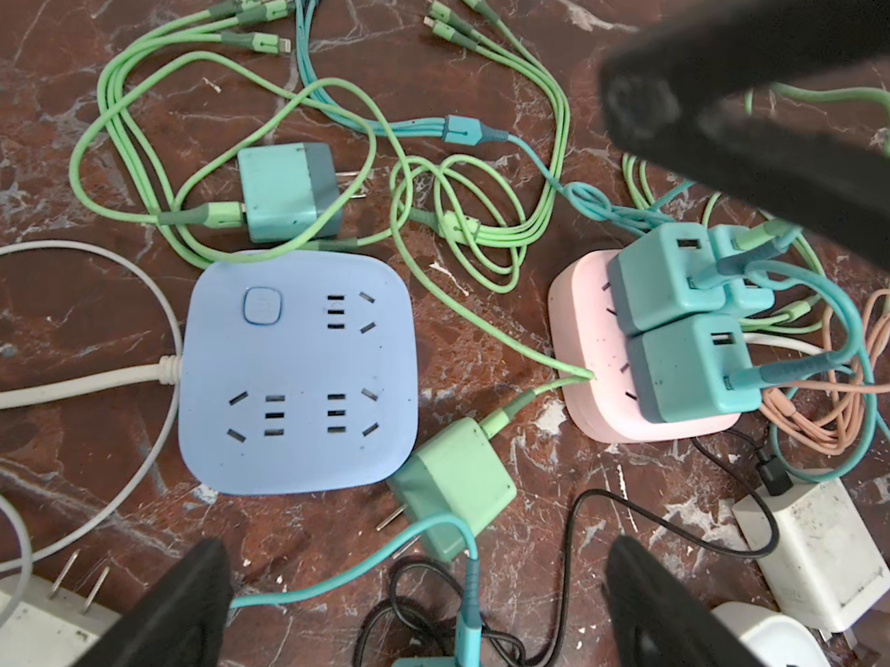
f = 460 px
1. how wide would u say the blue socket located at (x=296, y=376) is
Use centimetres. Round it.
Around 10 centimetres.
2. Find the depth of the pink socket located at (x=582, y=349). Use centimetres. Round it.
Around 24 centimetres.
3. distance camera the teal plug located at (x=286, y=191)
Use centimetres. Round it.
Around 22 centimetres.
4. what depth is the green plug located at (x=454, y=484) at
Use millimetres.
Around 203 millimetres.
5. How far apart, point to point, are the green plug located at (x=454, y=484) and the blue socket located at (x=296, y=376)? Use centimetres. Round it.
Around 8 centimetres.
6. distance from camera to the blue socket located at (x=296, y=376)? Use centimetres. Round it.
Around 20 centimetres.
